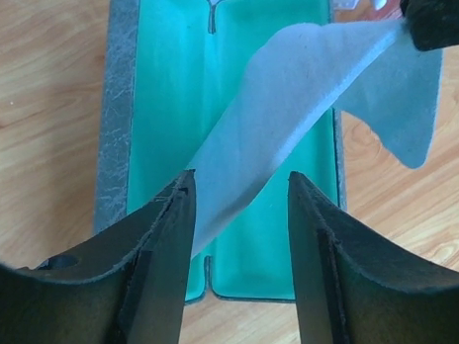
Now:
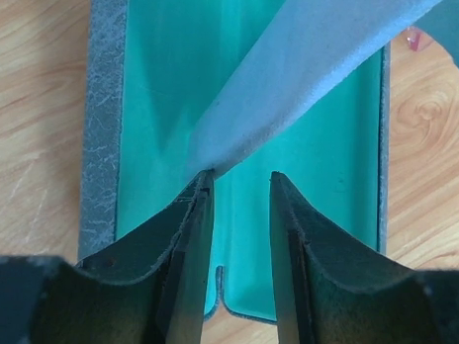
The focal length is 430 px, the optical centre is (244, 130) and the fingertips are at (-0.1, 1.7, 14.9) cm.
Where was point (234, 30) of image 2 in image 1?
[216, 60]
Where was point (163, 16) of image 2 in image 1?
[160, 47]
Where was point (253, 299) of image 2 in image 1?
[240, 285]
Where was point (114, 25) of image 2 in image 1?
[128, 39]
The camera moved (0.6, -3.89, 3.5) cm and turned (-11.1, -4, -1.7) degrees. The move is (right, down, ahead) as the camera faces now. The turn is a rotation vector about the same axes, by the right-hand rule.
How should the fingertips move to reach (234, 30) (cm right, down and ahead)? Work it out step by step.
Match in image 1: (216, 60)
Lens distortion: small
Without the rotation = (216, 60) rotated by (11.1, 4, 1.7) degrees = (249, -30)
Parallax in y = -30 - 30 = -60 px
Pixels from centre = -30 - 130 = -160 px
Depth = (focal length × move down - pixels from centre × move ahead) / parallax = (430 × (-3.89) - (-160) × 3.5) / (-60) = (-1672.7 - (-560)) / (-60) = -1112.7 / (-60) = 18.5 cm
Right of the camera = (x - centre x) × depth / focal length = (234 - 244) × 18.5 / 430 = -0.4 cm
Down from the camera = (y - centre y) × depth / focal length = (30 - 130) × 18.5 / 430 = -4.3 cm
Offset = (right, down, depth) - fingertips = (-0.4, -4.3, 18.5) - (-0.1, 1.7, 14.9) = (-0.3, -6.0, 3.6) cm
Between the fingers? no
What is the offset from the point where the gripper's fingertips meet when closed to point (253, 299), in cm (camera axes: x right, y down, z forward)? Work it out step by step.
Match in image 1: (240, 285)
Lens distortion: small
Without the rotation = (240, 285) rotated by (11.1, 4, 1.7) degrees = (266, 196)
Parallax in y = 196 - 299 = -103 px
Pixels from centre = 196 - 130 = 66 px
Depth = (focal length × move down - pixels from centre × move ahead) / parallax = (430 × (-3.89) - 66 × 3.5) / (-103) = (-1672.7 - 231) / (-103) = -1903.7 / (-103) = 18.5 cm
Right of the camera = (x - centre x) × depth / focal length = (253 - 244) × 18.5 / 430 = 0.4 cm
Down from the camera = (y - centre y) × depth / focal length = (299 - 130) × 18.5 / 430 = 7.3 cm
Offset = (right, down, depth) - fingertips = (0.4, 7.3, 18.5) - (-0.1, 1.7, 14.9) = (0.5, 5.6, 3.6) cm
Between the fingers? no
